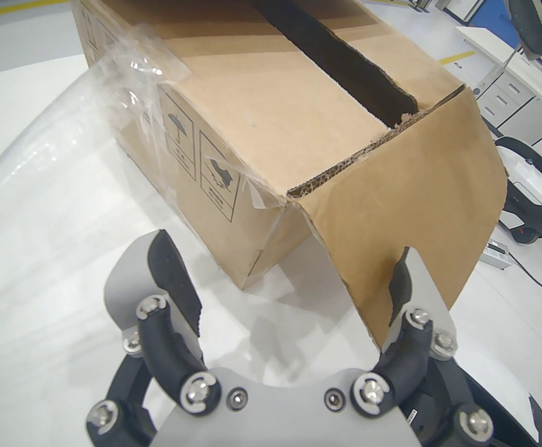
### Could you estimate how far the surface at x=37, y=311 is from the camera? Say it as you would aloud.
nineteen centimetres

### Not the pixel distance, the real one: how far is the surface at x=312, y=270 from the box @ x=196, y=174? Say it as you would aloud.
seventeen centimetres

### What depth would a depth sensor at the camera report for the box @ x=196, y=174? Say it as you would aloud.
sixteen centimetres

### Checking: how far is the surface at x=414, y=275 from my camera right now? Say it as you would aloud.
ten centimetres

